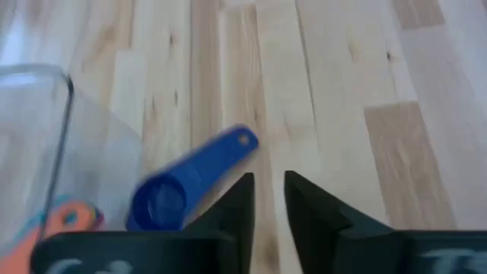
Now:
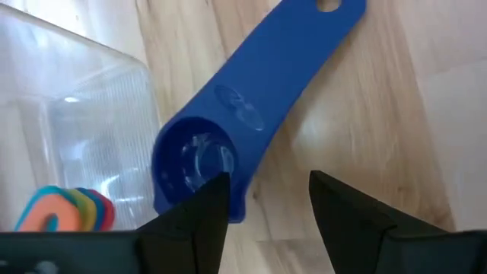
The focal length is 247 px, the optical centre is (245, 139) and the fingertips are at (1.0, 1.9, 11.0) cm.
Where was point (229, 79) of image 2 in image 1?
[194, 165]
